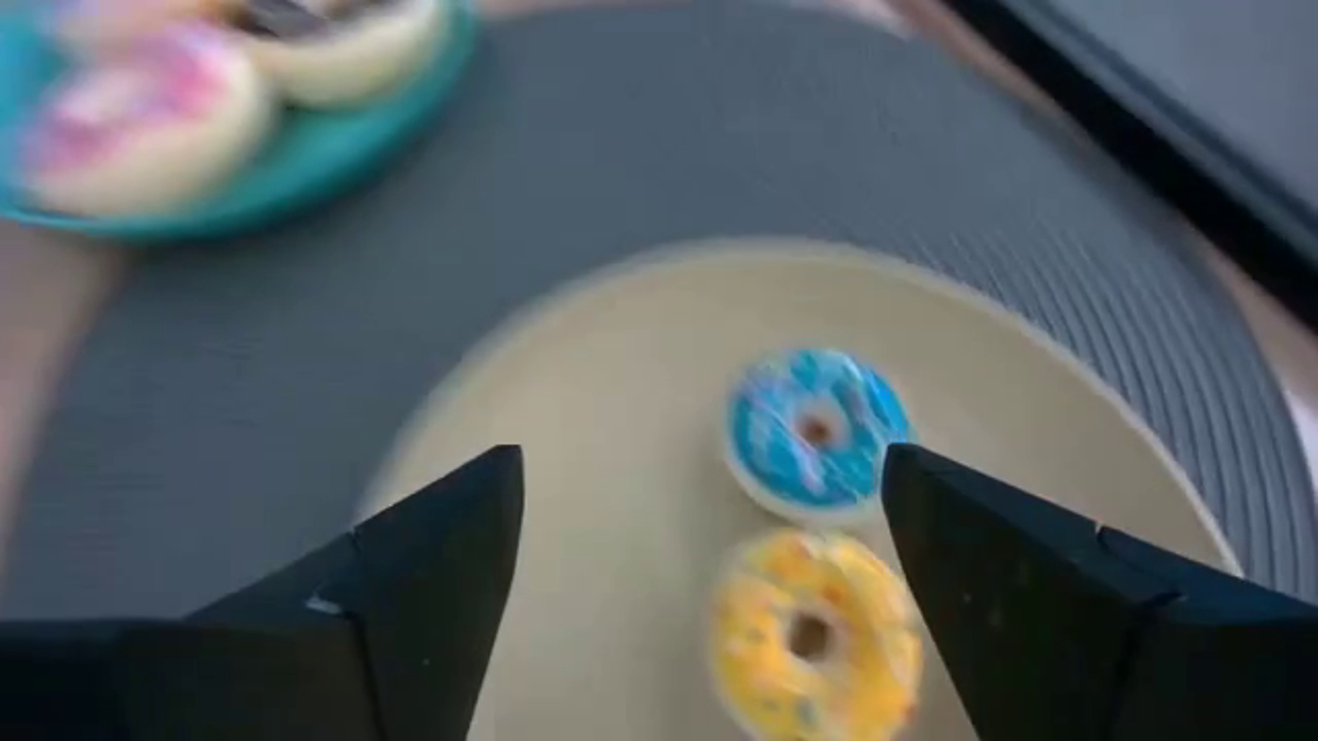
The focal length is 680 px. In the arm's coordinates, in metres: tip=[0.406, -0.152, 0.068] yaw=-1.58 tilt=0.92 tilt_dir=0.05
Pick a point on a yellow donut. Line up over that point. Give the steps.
Yellow donut: pixel (812, 630)
Spot straight below the gripper: (718, 576)
Gap right in the image ≈ 0.021 m
Gap up in the image ≈ -0.012 m
Image right, in the arm's axes = (cos(yaw), sin(yaw)) = (cos(-1.58), sin(-1.58)) = (-0.009, -1.000)
Image up, in the arm's axes = (-sin(yaw), cos(yaw)) = (1.000, -0.009)
Move = gap right × image right + gap up × image up = 0.021 × (-0.009, -1.000) + (-0.012) × (1.000, -0.009) = (-0.012, -0.021) m
New position = tip + move = (0.406, -0.152) + (-0.012, -0.021) = (0.394, -0.173) m
Distance to move = √((-0.012)² + (-0.021)²) = 0.024 m
Lined up to begin with (within 0.02 m)? 0.024 ≥ 0.02, so no
